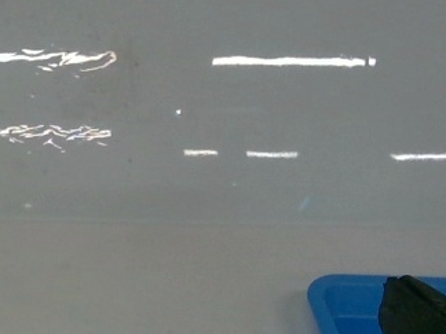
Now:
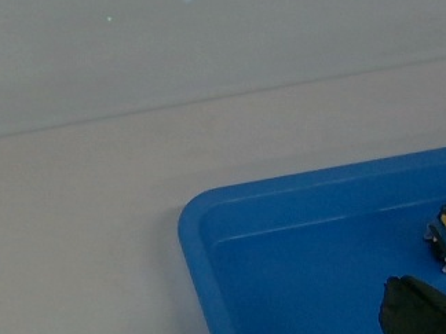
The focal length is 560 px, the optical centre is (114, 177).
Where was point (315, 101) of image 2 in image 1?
[422, 239]
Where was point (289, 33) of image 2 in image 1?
[402, 186]
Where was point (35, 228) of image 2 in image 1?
[192, 285]
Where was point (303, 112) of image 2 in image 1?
[411, 245]
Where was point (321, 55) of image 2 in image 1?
[428, 208]
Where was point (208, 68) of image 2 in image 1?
[333, 202]
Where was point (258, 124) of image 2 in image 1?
[372, 247]
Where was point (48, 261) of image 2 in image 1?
[202, 307]
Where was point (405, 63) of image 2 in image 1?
out of view
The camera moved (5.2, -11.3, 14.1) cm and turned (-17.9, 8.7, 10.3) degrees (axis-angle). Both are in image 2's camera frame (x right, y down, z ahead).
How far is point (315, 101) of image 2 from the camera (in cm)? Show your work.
Same point in image 1: (422, 239)
Lens distortion: small
Without the rotation = (422, 239) rotated by (17.9, -8.7, -10.3) degrees = (316, 18)
Shift in y = 18 - 101 = -83 px
Pixels from centre = 18 - 177 = -159 px
Depth = (focal length * move down - pixels from centre * move ahead) / shift = (560 * (-11.3) - (-159) * 14.1) / (-83) = (-6328 - (-2241.9)) / (-83) = -4086.1 / (-83) = 49.2 cm
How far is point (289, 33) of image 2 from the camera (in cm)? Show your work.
Same point in image 1: (402, 186)
Lens distortion: small
Without the rotation = (402, 186) rotated by (17.9, -8.7, -10.3) degrees = (296, -33)
Shift in y = -33 - 33 = -66 px
Pixels from centre = -33 - 177 = -210 px
Depth = (focal length * move down - pixels from centre * move ahead) / shift = (560 * (-11.3) - (-210) * 14.1) / (-66) = (-6328 - (-2961)) / (-66) = -3367 / (-66) = 51.0 cm
